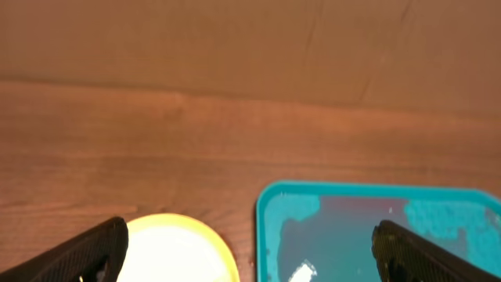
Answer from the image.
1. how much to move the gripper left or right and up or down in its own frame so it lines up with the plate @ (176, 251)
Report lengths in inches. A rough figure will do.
Shift 4 in left and 7 in down.
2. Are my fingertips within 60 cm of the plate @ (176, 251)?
Yes
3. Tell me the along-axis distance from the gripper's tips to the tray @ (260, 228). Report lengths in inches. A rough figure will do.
7 in in the pointing direction.
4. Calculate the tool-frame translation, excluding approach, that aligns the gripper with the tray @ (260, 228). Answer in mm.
Move the gripper 12 mm right and 185 mm down.
